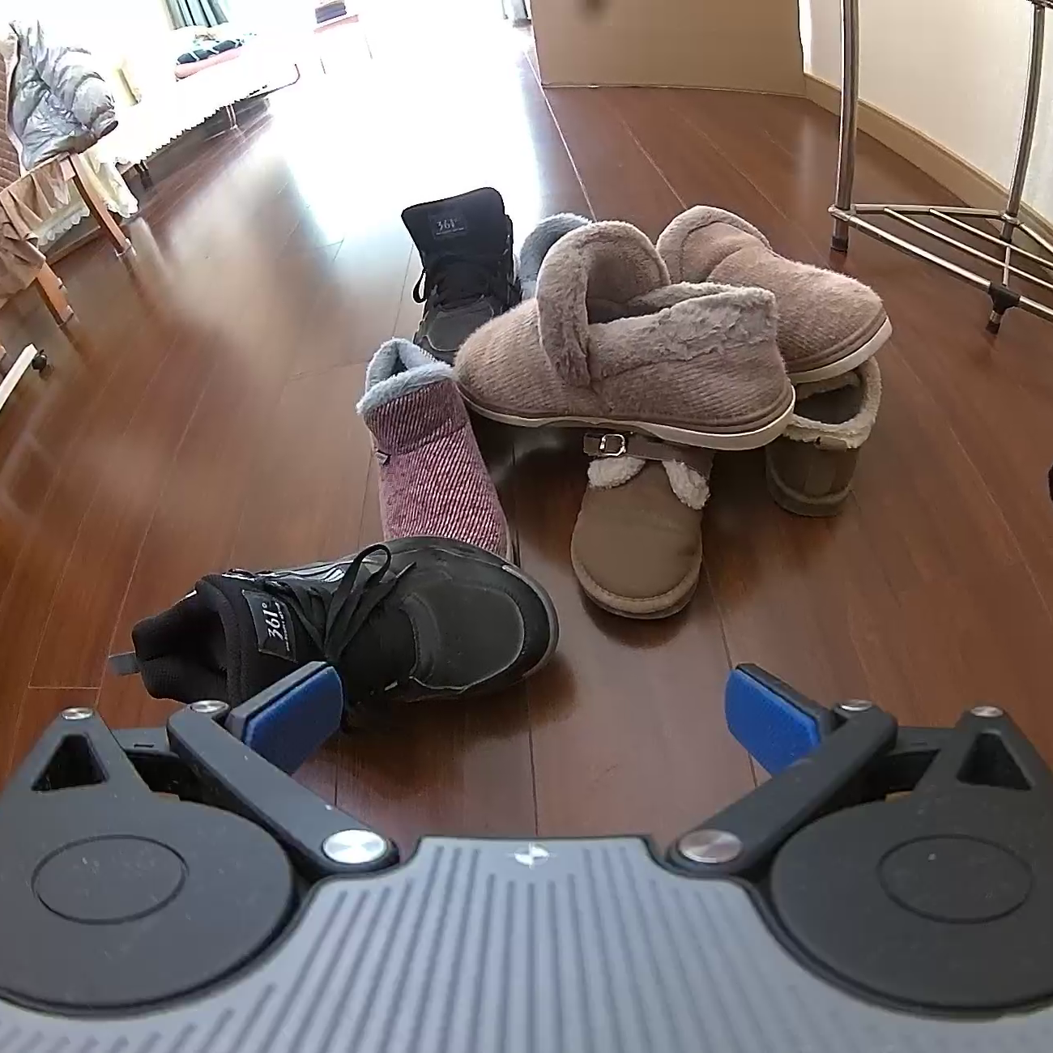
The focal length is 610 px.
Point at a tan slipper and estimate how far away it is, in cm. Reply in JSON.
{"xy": [636, 543], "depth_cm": 42.1}
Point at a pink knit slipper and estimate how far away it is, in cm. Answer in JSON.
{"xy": [437, 488], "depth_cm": 44.7}
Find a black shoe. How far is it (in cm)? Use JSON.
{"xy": [464, 287], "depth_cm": 57.6}
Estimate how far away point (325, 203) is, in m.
1.091
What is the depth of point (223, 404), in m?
0.700
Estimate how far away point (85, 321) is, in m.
1.064
